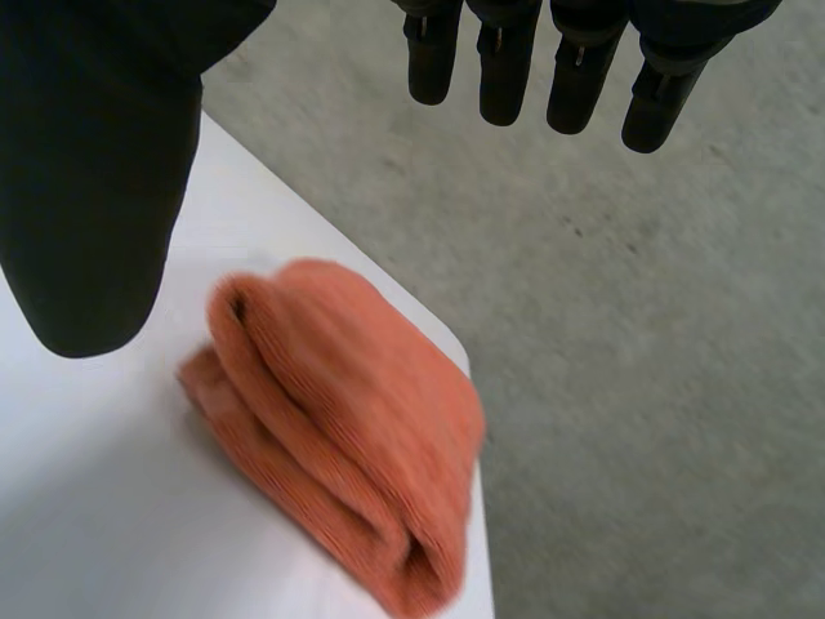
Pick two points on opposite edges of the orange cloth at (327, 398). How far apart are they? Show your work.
Physical size: about 18.1 cm
Endpoints: (214, 290), (464, 530)
Apparent size = sqrt((464 - 214)^2 + (530 - 290)^2) = 347 px
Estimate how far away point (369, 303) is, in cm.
37.8
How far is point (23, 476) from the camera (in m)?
0.186
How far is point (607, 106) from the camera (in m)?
0.586
